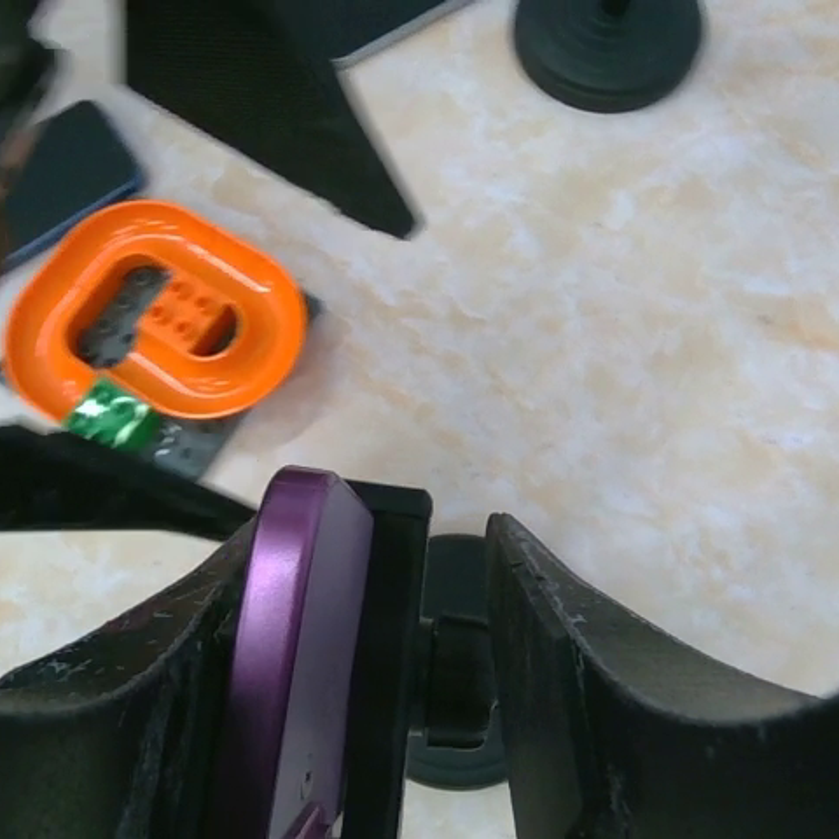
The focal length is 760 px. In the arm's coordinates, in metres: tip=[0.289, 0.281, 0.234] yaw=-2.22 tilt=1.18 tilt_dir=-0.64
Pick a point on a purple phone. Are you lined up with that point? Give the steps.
Purple phone: at (278, 759)
Where the gripper would land if lowered vertically: (391, 529)
Gap right in the picture ~ -0.010 m
Gap up in the picture ~ -0.036 m
Picture right, in the arm's axes = (cos(yaw), sin(yaw)) = (cos(-2.22), sin(-2.22)) = (-0.605, -0.797)
Picture up, in the arm's axes = (-sin(yaw), cos(yaw)) = (0.797, -0.605)
Move = gap right * picture right + gap up * picture up = -0.010 * (-0.605, -0.797) + (-0.036) * (0.797, -0.605) = (-0.023, 0.030) m
New position = tip + move = (0.289, 0.281) + (-0.023, 0.030) = (0.266, 0.311) m
Length of the move = sqrt((-0.023)**2 + 0.030**2) = 0.038 m
Lined up (within 0.02 m)? 0.038 >= 0.02, so no
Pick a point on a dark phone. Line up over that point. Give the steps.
Dark phone: at (84, 173)
Where the gripper would land if lowered vertically: (391, 529)
Gap right in the picture ~ -0.182 m
Gap up in the picture ~ 0.238 m
Picture right, in the arm's axes = (cos(yaw), sin(yaw)) = (cos(-2.22), sin(-2.22)) = (-0.605, -0.797)
Picture up, in the arm's axes = (-sin(yaw), cos(yaw)) = (0.797, -0.605)
Move = gap right * picture right + gap up * picture up = -0.182 * (-0.605, -0.797) + 0.238 * (0.797, -0.605) = (0.300, 0.001) m
New position = tip + move = (0.289, 0.281) + (0.300, 0.001) = (0.589, 0.282) m
Length of the move = sqrt(0.300**2 + 0.001**2) = 0.300 m
Lined up before moving (within 0.02 m)? 0.300 >= 0.02, so no
